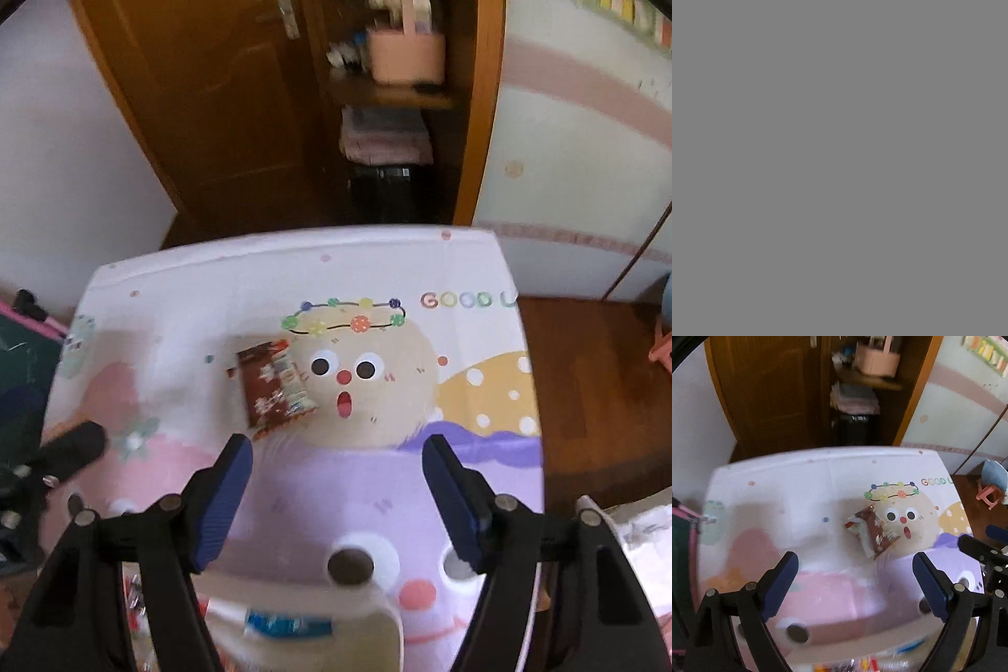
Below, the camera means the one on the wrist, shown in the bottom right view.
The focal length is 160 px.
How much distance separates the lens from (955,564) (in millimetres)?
250

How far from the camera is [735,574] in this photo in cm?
23.7

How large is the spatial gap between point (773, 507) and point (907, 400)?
2.242 feet

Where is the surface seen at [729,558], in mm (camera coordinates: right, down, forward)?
(-226, 105, 250)

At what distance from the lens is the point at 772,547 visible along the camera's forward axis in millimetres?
264

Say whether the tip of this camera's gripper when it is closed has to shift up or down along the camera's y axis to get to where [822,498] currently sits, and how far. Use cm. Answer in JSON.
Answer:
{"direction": "up", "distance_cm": 5.1}

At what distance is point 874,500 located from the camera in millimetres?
311

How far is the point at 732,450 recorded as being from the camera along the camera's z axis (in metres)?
1.161

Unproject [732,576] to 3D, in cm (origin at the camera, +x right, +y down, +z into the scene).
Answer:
(-21.5, 13.8, 23.4)

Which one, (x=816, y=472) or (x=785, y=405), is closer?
(x=816, y=472)

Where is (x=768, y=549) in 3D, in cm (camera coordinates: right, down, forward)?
(-13.3, 8.0, 26.3)

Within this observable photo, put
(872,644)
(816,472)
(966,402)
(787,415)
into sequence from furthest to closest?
(787,415) > (966,402) > (816,472) > (872,644)

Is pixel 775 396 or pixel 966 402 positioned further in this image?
pixel 775 396

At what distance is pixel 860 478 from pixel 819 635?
0.315m

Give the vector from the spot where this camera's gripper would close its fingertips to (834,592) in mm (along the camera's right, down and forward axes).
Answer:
(-21, 105, 106)

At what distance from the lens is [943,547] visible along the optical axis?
0.875 feet

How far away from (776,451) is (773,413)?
343 millimetres

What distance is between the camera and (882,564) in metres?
0.256

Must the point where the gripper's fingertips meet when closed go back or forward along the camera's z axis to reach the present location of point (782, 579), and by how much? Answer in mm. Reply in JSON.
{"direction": "back", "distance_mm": 44}

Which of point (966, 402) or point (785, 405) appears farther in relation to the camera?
point (785, 405)

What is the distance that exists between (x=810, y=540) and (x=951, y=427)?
0.975m

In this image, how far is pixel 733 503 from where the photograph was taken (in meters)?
0.302

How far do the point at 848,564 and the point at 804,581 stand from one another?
0.082 meters

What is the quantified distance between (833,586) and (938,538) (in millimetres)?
228

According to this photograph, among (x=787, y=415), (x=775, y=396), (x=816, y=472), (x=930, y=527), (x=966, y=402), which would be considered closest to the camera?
(x=930, y=527)

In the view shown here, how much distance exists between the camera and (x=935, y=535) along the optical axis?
0.279 m

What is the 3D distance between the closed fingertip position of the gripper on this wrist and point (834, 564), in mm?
142
